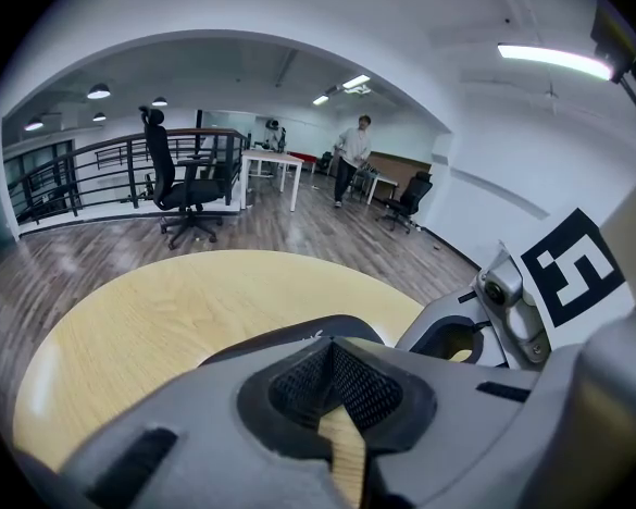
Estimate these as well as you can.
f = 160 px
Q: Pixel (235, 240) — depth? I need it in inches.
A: 59.4 in
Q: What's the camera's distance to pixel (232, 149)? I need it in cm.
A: 163.4 cm
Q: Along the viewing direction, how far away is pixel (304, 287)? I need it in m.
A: 0.200 m
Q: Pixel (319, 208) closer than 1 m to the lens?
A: nope
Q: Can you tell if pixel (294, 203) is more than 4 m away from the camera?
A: nope
